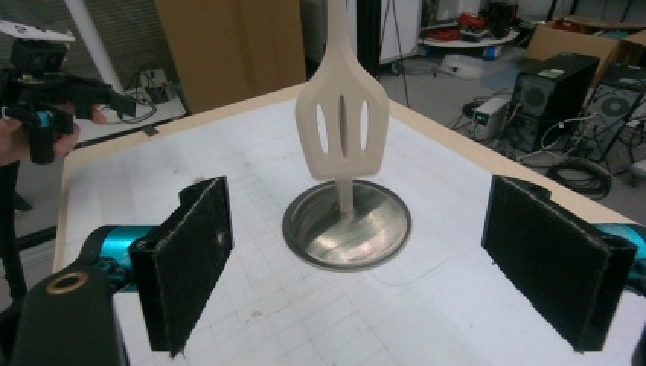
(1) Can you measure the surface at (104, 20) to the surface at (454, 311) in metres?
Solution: A straight line from the surface at (104, 20) to the surface at (454, 311) would be 2.60 m long.
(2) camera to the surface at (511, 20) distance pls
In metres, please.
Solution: The estimated depth of the surface at (511, 20) from the camera is 2.67 m.
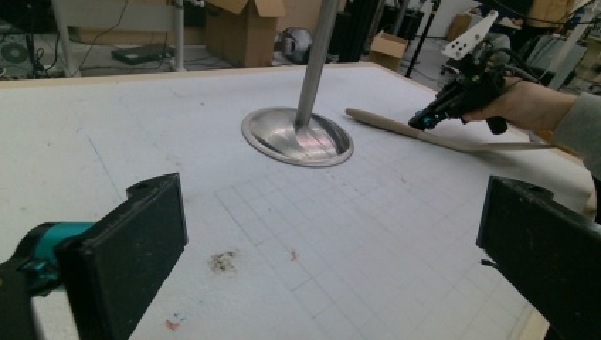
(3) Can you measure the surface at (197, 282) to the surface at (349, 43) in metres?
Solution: A straight line from the surface at (197, 282) to the surface at (349, 43) would be 2.15 m long.
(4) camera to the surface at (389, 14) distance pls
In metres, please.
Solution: The estimated depth of the surface at (389, 14) from the camera is 3.37 m.
